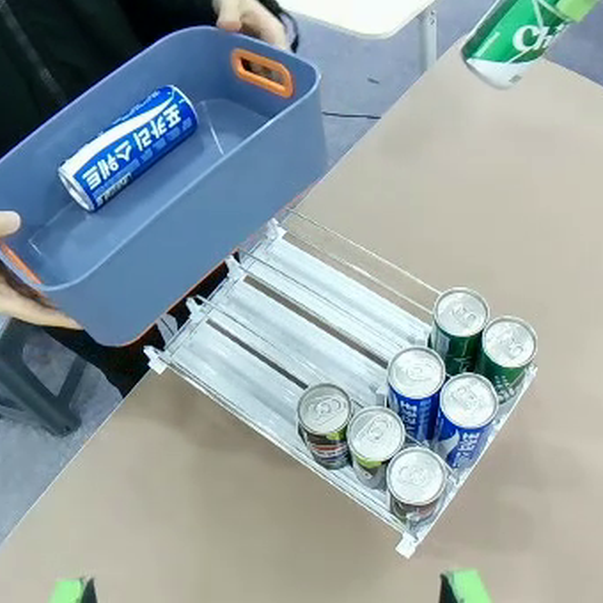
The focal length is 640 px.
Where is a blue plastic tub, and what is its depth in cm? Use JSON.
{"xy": [183, 210], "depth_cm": 46.7}
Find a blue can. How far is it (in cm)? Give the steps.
Location: (415, 375)
Edges: (388, 387), (438, 398)
Size in the image = sqrt((438 - 388)^2 + (398 - 387)^2) = 51 px
True size: about 4.5 cm
Distance from the camera = focal length * true size / size in the image = 640 * 4.5 / 51 = 56.5 cm
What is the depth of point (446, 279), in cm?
74.1
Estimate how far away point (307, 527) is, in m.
0.660
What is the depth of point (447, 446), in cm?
58.4
